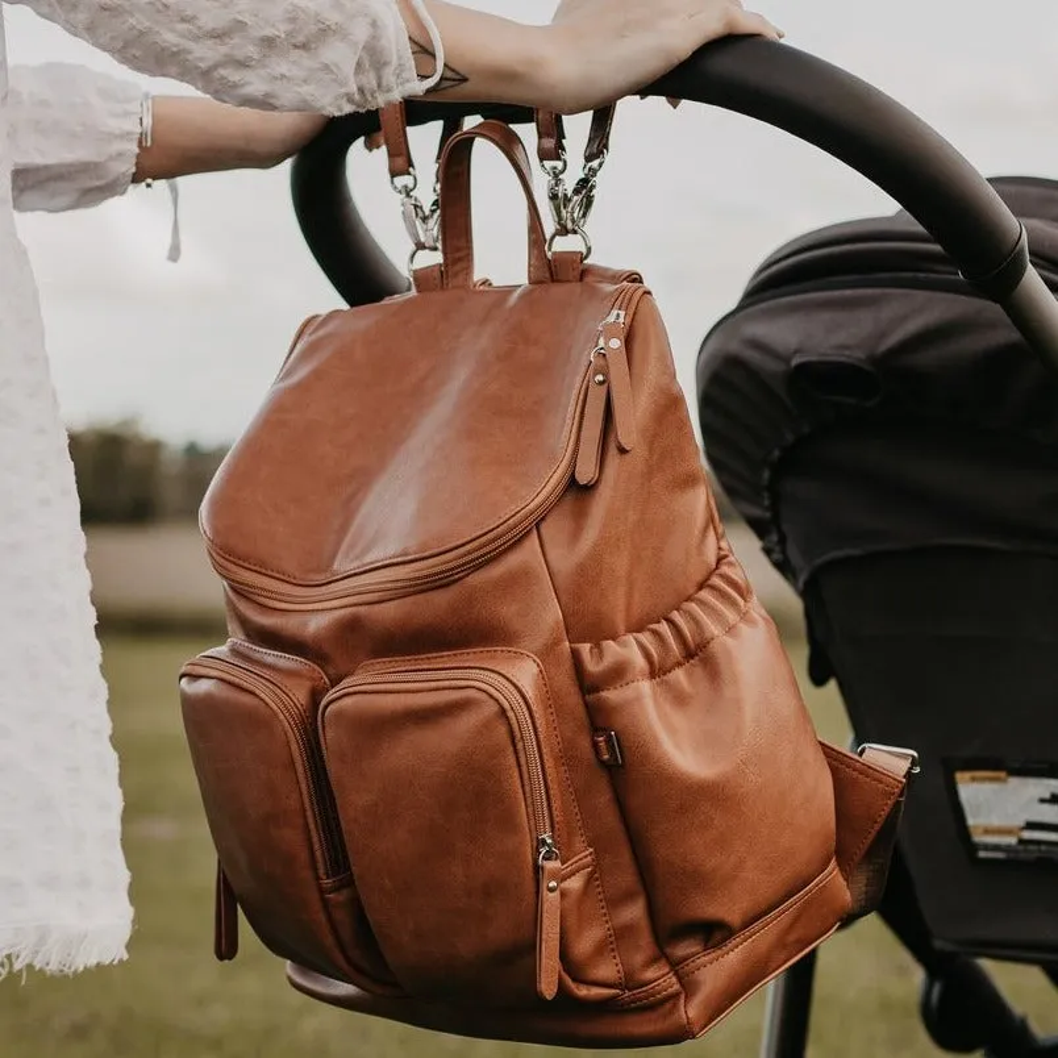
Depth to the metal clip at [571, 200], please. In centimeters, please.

118.9 cm

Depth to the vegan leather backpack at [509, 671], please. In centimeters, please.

111.5 cm

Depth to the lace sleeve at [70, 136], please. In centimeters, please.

126.9 cm

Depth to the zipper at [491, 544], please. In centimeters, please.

112.7 cm

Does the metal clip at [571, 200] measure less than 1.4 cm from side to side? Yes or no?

No

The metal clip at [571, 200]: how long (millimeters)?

57 mm

